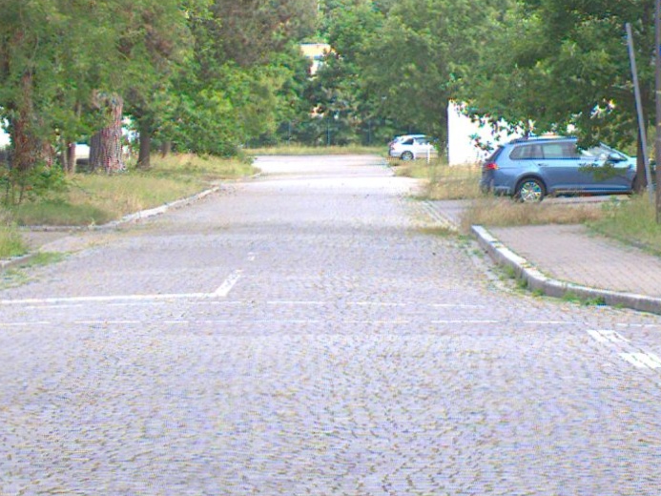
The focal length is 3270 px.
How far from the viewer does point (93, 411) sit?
17.2m

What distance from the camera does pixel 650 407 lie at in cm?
1714

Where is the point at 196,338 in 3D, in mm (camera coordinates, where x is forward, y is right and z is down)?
(23225, -954, 638)

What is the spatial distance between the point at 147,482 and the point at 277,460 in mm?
903

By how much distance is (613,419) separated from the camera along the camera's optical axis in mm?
16529

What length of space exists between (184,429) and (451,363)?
199 inches

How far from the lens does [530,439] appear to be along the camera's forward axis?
15573 millimetres

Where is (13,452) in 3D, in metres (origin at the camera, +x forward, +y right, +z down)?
(15.04, -1.45, 0.93)

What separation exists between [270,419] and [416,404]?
4.17ft

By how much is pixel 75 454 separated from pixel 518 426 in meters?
2.44

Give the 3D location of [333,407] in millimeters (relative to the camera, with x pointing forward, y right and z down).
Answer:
(17200, 15, 833)

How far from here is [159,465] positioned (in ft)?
47.5

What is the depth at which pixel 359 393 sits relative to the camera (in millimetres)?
18320

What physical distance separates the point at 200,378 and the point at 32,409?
2.29 metres

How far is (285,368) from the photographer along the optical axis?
66.4 ft

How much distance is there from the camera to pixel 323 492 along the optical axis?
43.8ft

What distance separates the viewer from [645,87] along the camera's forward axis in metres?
53.0
